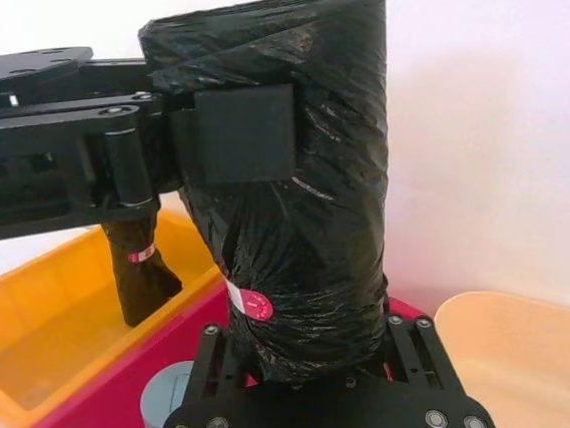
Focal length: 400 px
> How do the garbage bag at (313, 240) and the surface at (413, 267) compare, which is closer to the camera?
The garbage bag at (313, 240)
> I'm checking: the surface at (333, 103) further than 120 mm from the camera? Yes or no?
No
> checking depth order, the surface at (561, 53) or the surface at (67, 247) nearer the camera?
The surface at (561, 53)
> What is the distance between the camera and the surface at (304, 89) in millimeters?
79 mm
> which one is more distant the surface at (42, 407) or the surface at (113, 304)
The surface at (113, 304)
